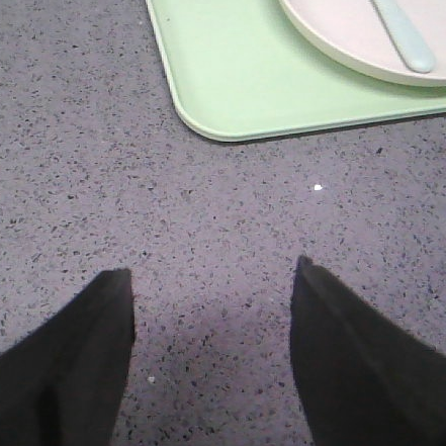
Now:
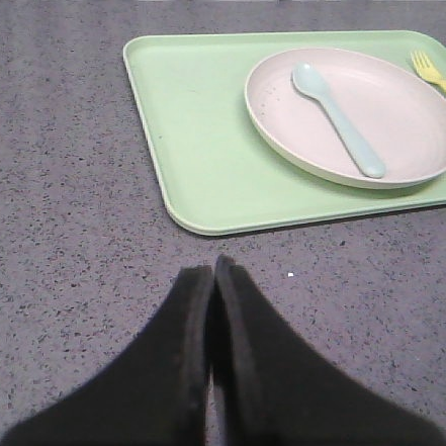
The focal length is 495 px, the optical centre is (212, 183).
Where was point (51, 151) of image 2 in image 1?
[39, 36]
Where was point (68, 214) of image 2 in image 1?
[61, 114]
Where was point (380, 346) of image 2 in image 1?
[417, 269]
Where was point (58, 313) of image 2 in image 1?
[53, 228]
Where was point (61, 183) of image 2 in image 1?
[52, 76]
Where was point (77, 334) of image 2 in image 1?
[76, 252]
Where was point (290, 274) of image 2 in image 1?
[318, 187]
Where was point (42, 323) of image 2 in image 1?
[36, 240]
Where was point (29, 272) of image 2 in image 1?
[19, 181]
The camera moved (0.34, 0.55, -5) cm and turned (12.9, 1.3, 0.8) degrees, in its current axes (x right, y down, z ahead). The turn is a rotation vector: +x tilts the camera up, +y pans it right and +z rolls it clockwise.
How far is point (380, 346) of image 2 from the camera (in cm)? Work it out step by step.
Match in image 1: (417, 269)
Lens distortion: small
Without the rotation = (417, 269) rotated by (-12.9, -1.3, -0.8) degrees = (419, 386)
Parallax in y = 386 - 346 = 40 px
Pixels from centre = 386 - 183 = 203 px
Depth = (focal length · move down - pixels from centre · move ahead) / parallax = (495 · 0.55 - 203 · (-5)) / 40 = (272.25 - (-1015)) / 40 = 1287.25 / 40 = 32.2 cm
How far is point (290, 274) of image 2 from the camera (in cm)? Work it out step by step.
Match in image 1: (318, 187)
Lens distortion: small
Without the rotation = (318, 187) rotated by (-12.9, -1.3, -0.8) degrees = (310, 299)
Parallax in y = 299 - 274 = 25 px
Pixels from centre = 299 - 183 = 116 px
Depth = (focal length · move down - pixels from centre · move ahead) / parallax = (495 · 0.55 - 116 · (-5)) / 25 = (272.25 - (-580)) / 25 = 852.25 / 25 = 34.1 cm
